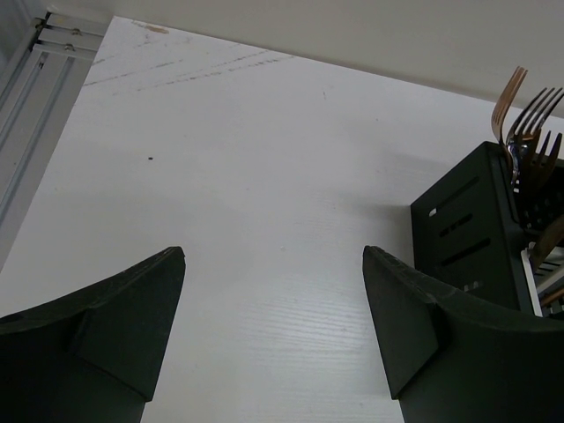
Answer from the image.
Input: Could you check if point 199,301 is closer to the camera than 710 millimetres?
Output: Yes
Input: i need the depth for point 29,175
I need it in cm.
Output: 34.7 centimetres
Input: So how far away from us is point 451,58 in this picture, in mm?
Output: 492 millimetres
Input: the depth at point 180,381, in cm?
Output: 28.9 centimetres
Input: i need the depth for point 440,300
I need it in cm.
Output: 8.4 centimetres
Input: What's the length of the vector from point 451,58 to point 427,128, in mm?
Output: 108 millimetres
